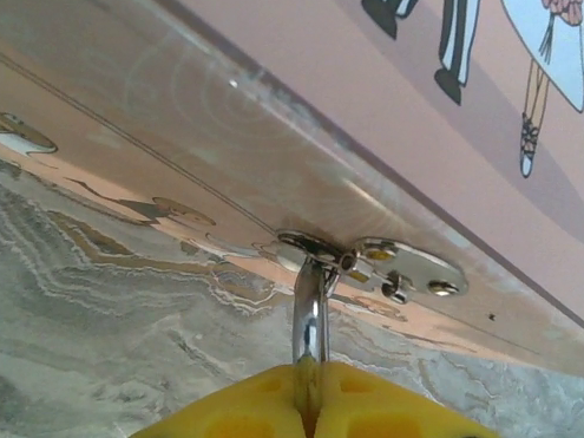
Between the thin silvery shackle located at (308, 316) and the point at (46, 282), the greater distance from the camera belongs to the point at (46, 282).
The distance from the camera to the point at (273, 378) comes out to 83mm.
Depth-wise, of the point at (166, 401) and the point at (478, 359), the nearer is the point at (166, 401).
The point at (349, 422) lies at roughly 69mm from the camera.
